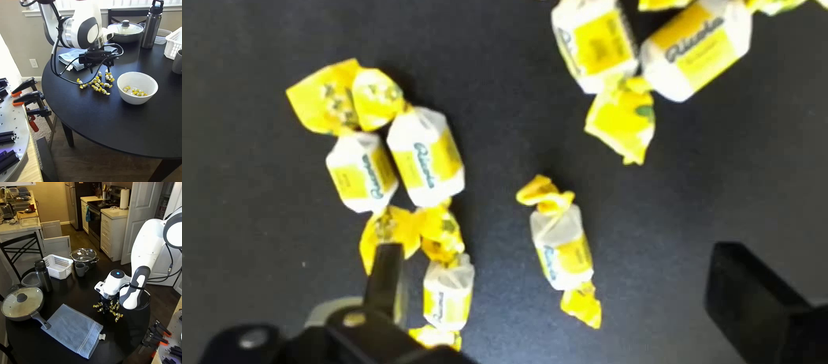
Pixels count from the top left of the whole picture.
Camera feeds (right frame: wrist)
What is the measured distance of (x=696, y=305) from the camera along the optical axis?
7.66 inches

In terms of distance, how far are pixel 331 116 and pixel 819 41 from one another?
0.126 metres

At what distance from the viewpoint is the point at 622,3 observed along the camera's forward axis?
0.149 m

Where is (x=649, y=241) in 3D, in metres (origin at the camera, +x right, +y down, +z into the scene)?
(0.044, 0.019, 0.183)

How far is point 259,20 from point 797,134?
5.86 inches

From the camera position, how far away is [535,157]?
0.562 ft

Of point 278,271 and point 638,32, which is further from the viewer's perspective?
point 278,271

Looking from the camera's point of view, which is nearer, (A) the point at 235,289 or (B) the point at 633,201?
(B) the point at 633,201

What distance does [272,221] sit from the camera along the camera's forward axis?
7.39 inches

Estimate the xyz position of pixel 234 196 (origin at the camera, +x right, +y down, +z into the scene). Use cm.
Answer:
(-8.9, 0.5, 18.4)

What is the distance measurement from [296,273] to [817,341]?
158 millimetres

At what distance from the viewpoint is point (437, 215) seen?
0.172 meters

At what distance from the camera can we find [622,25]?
0.140m

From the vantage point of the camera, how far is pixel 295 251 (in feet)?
0.635

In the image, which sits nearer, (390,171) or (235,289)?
(390,171)

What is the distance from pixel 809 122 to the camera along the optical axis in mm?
162

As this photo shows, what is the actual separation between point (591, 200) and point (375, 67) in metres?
0.075
